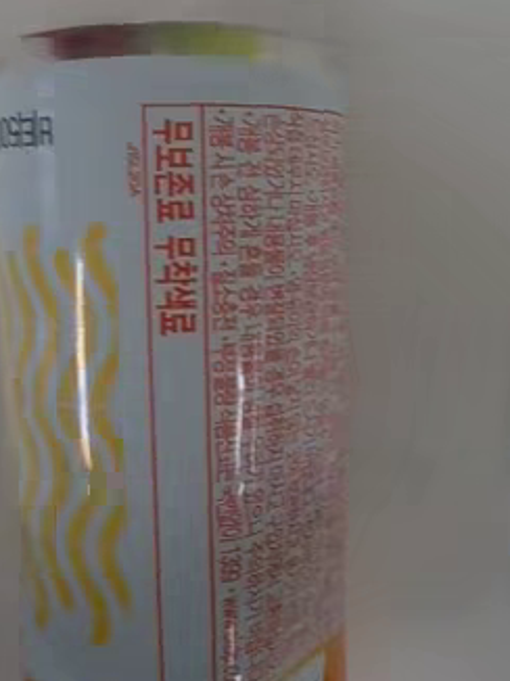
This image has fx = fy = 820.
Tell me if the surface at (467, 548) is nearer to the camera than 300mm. yep
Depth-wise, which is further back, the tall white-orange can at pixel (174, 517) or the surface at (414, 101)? the surface at (414, 101)
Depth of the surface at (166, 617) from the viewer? approximately 106mm
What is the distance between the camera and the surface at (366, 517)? approximately 159mm
